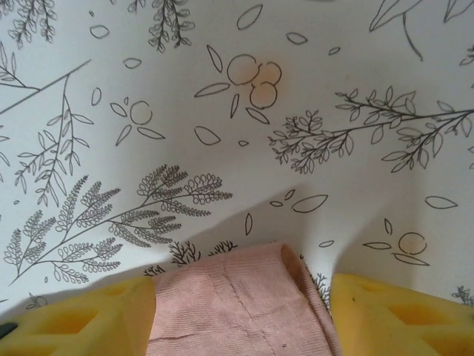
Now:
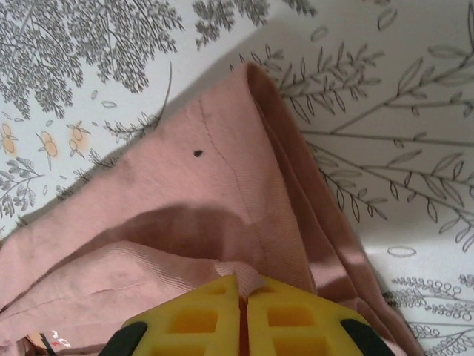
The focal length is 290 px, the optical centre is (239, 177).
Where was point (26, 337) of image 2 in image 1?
out of view
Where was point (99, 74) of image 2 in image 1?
out of view
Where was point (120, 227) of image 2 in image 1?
out of view
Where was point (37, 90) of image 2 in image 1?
out of view
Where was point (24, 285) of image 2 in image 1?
out of view
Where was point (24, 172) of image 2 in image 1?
out of view
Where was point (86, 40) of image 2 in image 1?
out of view
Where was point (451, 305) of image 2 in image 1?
out of view
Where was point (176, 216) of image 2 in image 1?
out of view
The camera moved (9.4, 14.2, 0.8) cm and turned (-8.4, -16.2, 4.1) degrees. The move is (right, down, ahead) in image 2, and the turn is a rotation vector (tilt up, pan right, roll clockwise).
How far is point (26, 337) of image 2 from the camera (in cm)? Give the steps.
In image 1: out of view, so can't triangulate
Depth ≈ 31.6 cm
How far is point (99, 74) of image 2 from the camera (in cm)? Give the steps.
In image 1: out of view, so can't triangulate
Depth ≈ 12.6 cm
